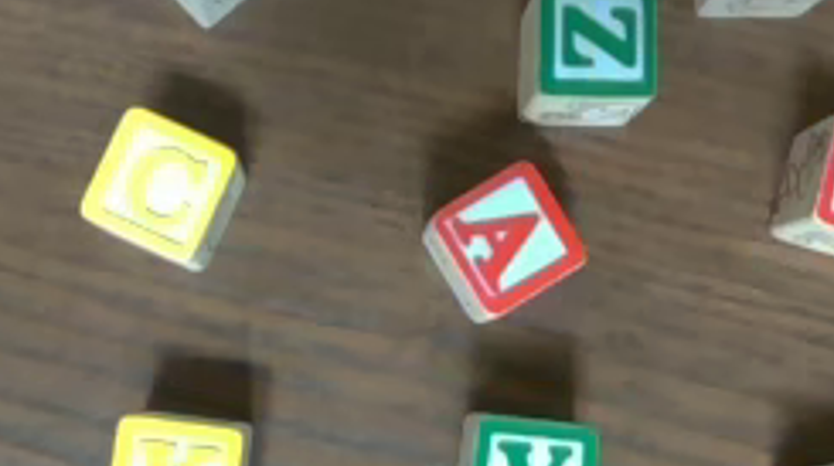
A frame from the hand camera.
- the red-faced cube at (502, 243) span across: 3.2 cm
